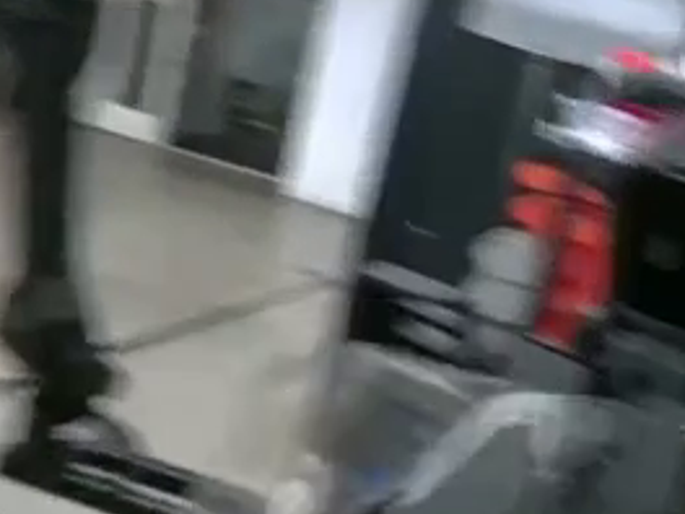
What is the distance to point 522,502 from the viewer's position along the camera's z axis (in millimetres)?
79

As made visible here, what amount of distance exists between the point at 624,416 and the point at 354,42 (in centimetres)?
497.0

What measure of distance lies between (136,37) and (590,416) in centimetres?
547.8

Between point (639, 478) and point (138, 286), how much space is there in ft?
12.755

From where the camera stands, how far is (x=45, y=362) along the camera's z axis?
69.0 centimetres

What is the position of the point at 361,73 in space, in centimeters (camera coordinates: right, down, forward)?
(13.8, -104.5, 500.0)

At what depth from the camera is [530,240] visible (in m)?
2.667

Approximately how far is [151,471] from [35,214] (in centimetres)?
24.0

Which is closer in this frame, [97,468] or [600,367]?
[600,367]

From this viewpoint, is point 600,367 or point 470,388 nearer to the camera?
point 600,367

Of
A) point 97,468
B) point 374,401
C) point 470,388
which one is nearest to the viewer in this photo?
point 470,388

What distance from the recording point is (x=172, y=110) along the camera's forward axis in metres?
5.416

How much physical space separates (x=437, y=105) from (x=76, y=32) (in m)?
0.240

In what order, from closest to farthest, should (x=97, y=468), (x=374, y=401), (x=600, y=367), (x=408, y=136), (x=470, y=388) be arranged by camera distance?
(x=600, y=367) → (x=470, y=388) → (x=374, y=401) → (x=408, y=136) → (x=97, y=468)

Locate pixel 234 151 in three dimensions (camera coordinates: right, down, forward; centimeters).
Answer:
(-60.7, -62.0, 533.6)

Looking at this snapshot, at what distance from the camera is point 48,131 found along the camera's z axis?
62.7 cm

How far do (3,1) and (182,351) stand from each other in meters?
2.813

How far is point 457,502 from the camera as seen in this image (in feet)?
0.259

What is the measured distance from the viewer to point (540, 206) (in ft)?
8.659

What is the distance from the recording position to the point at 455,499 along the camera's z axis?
0.080 meters

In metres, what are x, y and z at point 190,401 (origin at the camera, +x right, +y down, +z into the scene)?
(-0.482, 0.479, 2.904)

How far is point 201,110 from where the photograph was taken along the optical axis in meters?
5.336
